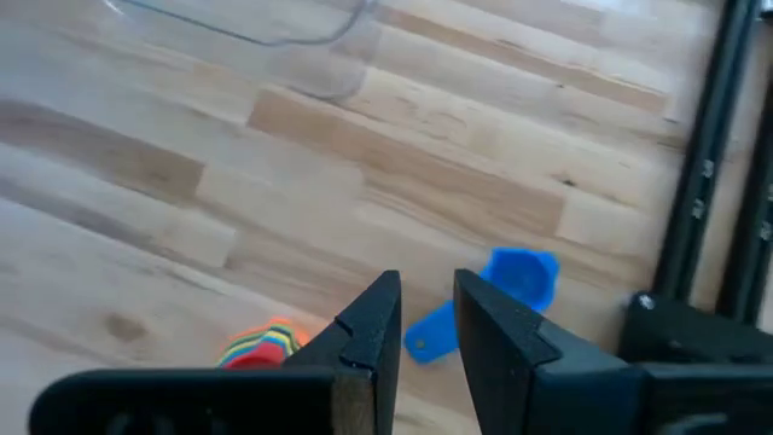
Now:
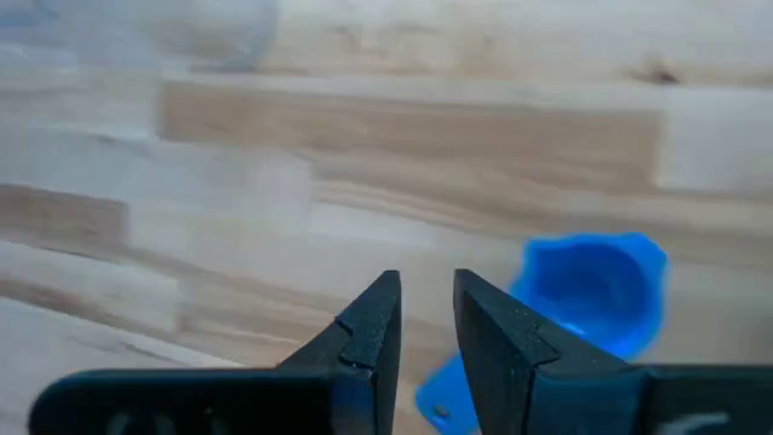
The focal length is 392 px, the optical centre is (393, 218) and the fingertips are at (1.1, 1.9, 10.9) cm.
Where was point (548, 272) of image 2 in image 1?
[502, 267]
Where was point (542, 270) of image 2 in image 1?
[500, 265]
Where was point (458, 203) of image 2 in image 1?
[454, 221]
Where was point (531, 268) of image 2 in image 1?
[495, 262]
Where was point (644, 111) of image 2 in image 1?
[556, 197]
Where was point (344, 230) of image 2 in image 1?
[379, 222]
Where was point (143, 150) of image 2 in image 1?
[232, 131]
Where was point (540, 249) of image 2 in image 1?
[499, 253]
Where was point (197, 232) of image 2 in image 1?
[263, 199]
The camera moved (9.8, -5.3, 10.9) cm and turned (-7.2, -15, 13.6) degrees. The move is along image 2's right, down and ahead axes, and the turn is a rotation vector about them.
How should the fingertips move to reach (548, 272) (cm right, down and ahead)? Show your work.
Match in image 1: (502, 267)
Lens distortion: small
Corrected for the turn = (502, 267) rotated by (7.2, 15, -13.6) degrees = (626, 177)
Disparity in y = 177 - 272 = -95 px
Pixels from centre = 177 - 218 = -41 px
Depth = (focal length * move down - pixels from centre * move ahead) / disparity = (392 * (-5.3) - (-41) * 10.9) / (-95) = (-2077.6 - (-446.9)) / (-95) = -1630.7 / (-95) = 17.2 cm
Right of the camera = (x - centre x) * depth / focal length = (548 - 393) * 17.2 / 392 = 6.8 cm
Down from the camera = (y - centre y) * depth / focal length = (272 - 218) * 17.2 / 392 = 2.4 cm
From the fingertips = (right, down, depth) - fingertips = (6.8, 2.4, 17.2) - (1.1, 1.9, 10.9) = (5.7, 0.5, 6.3) cm
Between the fingers? no
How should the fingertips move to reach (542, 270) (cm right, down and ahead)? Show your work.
Match in image 1: (500, 265)
Lens distortion: small
Corrected for the turn = (500, 265) rotated by (7.2, 15, -13.6) degrees = (624, 176)
Disparity in y = 176 - 270 = -94 px
Pixels from centre = 176 - 218 = -42 px
Depth = (focal length * move down - pixels from centre * move ahead) / disparity = (392 * (-5.3) - (-42) * 10.9) / (-94) = (-2077.6 - (-457.8)) / (-94) = -1619.8 / (-94) = 17.2 cm
Right of the camera = (x - centre x) * depth / focal length = (542 - 393) * 17.2 / 392 = 6.5 cm
Down from the camera = (y - centre y) * depth / focal length = (270 - 218) * 17.2 / 392 = 2.3 cm
From the fingertips = (right, down, depth) - fingertips = (6.5, 2.3, 17.2) - (1.1, 1.9, 10.9) = (5.4, 0.4, 6.3) cm
Between the fingers? no
